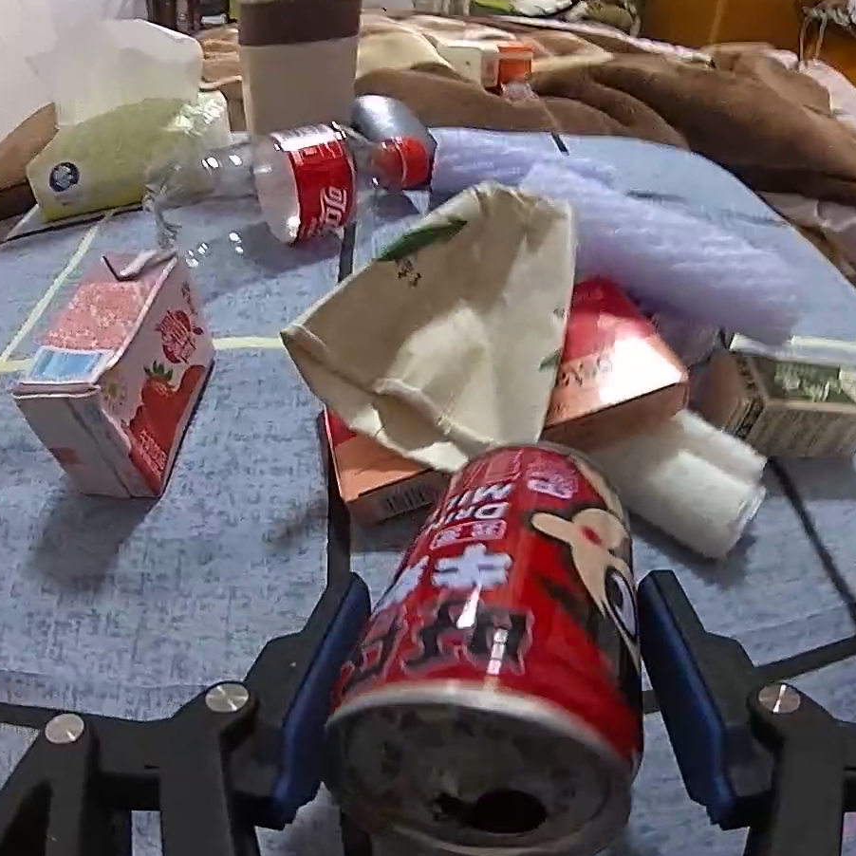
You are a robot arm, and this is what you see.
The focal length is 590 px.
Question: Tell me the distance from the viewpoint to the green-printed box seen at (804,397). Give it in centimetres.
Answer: 19.5 centimetres

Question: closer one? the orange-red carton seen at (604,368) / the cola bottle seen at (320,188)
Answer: the orange-red carton

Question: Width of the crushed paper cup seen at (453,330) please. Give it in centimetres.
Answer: 8.2 centimetres

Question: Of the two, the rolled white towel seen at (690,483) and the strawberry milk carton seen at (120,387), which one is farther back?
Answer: the rolled white towel

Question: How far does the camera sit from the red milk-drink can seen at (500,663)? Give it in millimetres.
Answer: 75 millimetres

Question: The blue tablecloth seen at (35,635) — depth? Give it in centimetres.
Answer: 12.2 centimetres

